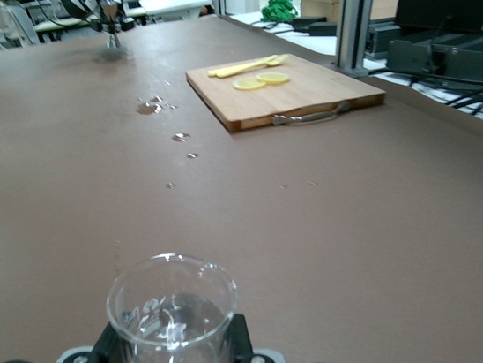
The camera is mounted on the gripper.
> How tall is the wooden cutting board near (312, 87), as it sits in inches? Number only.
0.7
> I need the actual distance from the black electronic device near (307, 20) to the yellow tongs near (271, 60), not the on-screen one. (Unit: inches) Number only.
21.5
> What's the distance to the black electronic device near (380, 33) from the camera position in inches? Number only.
26.8
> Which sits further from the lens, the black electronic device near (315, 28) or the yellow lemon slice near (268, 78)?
black electronic device
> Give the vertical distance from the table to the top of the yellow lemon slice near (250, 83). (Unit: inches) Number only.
0.8
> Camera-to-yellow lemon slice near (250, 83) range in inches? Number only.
23.0
